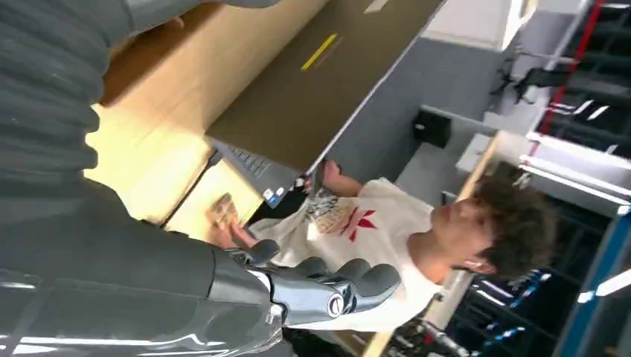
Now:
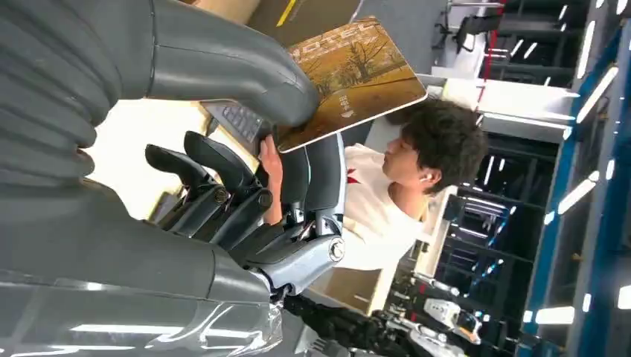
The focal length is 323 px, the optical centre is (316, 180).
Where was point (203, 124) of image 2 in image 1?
[205, 155]
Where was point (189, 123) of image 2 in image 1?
[191, 153]
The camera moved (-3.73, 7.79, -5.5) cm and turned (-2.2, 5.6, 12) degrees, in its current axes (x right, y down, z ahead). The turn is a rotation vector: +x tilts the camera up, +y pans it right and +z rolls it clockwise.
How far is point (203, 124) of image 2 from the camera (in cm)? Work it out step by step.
Same point in image 1: (205, 155)
Lens distortion: small
Without the rotation = (205, 155) rotated by (2.2, -5.6, -12) degrees = (164, 169)
Disparity in y = 169 - 124 = 45 px
Pixels from centre = 169 - 180 = -11 px
Depth = (focal length · move down - pixels from centre · move ahead) / disparity = (323 · 7.79 - (-11) · (-5.5)) / 45 = (2516.17 - 60.5) / 45 = 2455.67 / 45 = 54.6 cm
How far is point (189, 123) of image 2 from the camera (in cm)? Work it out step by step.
Same point in image 1: (191, 153)
Lens distortion: small
Without the rotation = (191, 153) rotated by (2.2, -5.6, -12) degrees = (149, 170)
Disparity in y = 170 - 123 = 47 px
Pixels from centre = 170 - 180 = -10 px
Depth = (focal length · move down - pixels from centre · move ahead) / disparity = (323 · 7.79 - (-10) · (-5.5)) / 47 = (2516.17 - 55) / 47 = 2461.17 / 47 = 52.4 cm
